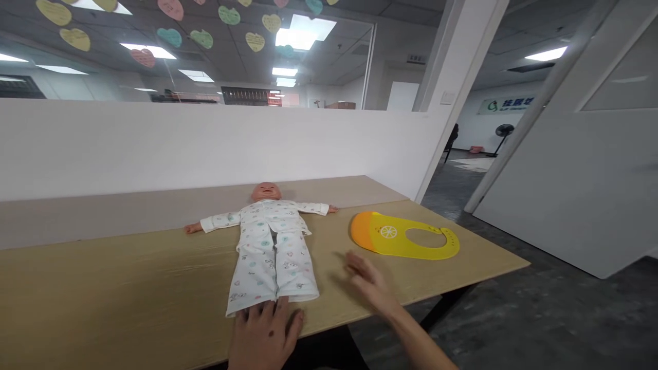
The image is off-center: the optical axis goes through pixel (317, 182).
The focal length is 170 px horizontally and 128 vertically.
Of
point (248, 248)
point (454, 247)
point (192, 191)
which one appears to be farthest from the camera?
point (192, 191)

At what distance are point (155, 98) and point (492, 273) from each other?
6.050 m

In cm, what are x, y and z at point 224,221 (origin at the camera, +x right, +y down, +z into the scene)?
(-30.6, 16.8, 55.2)

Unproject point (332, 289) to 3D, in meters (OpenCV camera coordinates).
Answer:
(0.031, 0.291, 0.348)

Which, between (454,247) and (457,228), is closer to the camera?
(454,247)

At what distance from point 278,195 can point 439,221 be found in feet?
1.951

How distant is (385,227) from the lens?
1.824 feet

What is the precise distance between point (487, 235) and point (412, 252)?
5.691 feet

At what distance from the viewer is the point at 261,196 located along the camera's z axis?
0.623 metres

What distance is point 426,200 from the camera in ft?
6.875

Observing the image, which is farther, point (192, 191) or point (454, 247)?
point (192, 191)

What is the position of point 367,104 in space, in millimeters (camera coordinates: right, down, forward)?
(654, -1380, 2218)

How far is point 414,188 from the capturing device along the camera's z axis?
51.84 inches

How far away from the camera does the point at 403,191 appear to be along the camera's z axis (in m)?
1.329

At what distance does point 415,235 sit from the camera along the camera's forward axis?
52.0 cm

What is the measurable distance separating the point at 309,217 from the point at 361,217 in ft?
0.614

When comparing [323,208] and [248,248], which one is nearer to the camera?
[248,248]

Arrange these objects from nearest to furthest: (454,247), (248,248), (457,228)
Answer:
1. (248,248)
2. (454,247)
3. (457,228)

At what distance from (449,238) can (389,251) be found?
0.214 meters

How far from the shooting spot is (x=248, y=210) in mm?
555

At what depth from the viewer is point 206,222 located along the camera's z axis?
0.538 m

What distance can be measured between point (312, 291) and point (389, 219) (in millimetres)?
394

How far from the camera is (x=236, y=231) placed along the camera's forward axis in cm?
53.4
